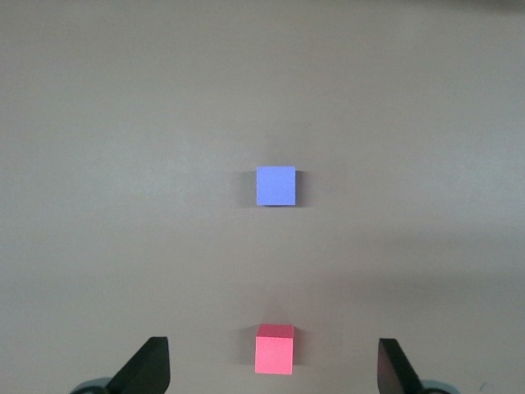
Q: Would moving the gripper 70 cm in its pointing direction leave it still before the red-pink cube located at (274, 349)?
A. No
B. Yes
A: A
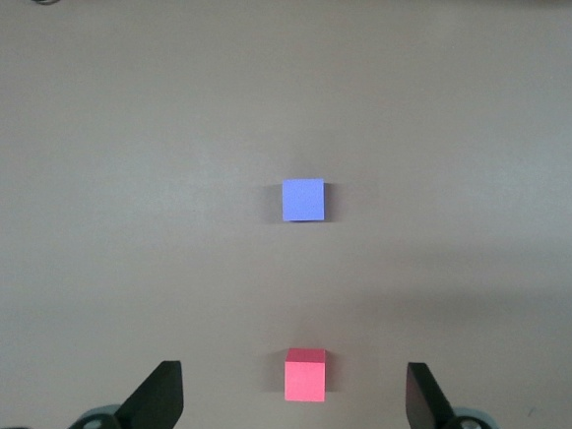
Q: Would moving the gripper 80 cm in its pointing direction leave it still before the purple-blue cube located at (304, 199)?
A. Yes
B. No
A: B
